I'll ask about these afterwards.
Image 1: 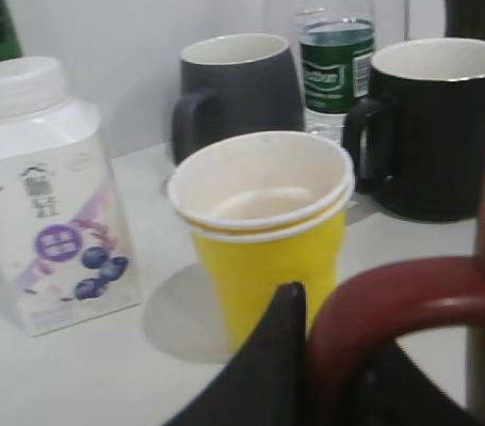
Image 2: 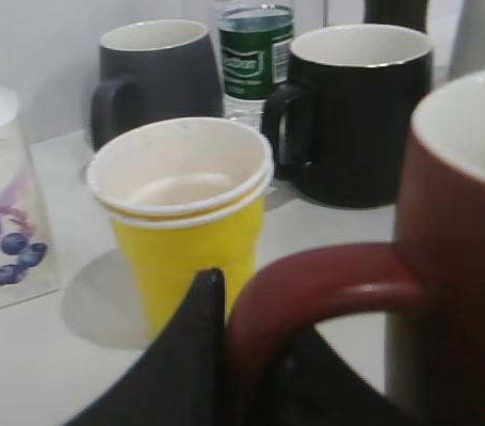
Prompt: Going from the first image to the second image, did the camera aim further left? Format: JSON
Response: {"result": "no"}

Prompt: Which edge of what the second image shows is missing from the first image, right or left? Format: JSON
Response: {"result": "right"}

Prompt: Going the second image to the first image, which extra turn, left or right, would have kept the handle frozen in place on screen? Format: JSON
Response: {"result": "right"}

